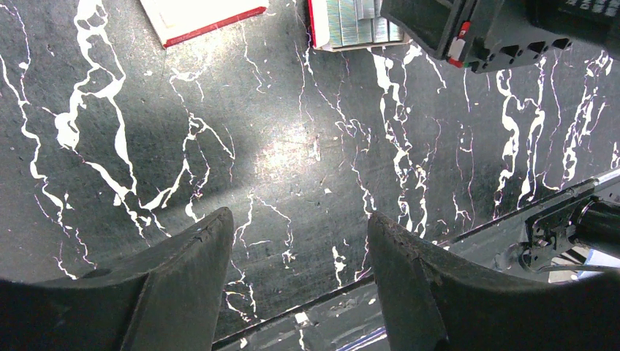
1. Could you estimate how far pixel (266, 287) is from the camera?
about 26.1 cm
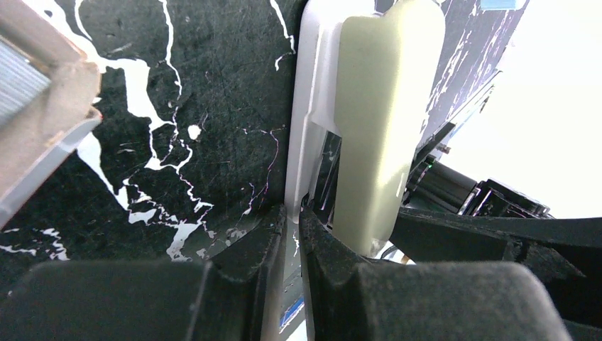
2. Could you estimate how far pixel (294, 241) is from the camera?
about 18.6 cm
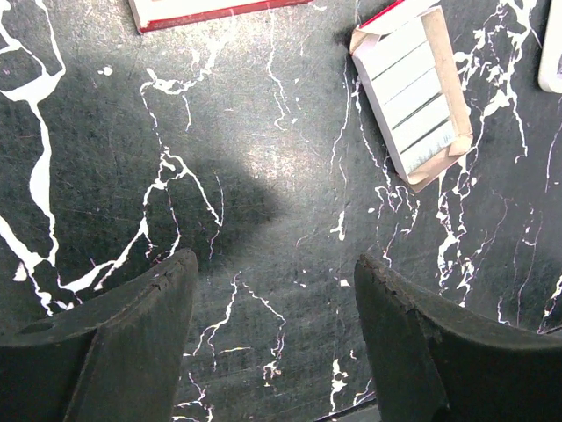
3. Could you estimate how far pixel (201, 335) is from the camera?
about 18.5 cm
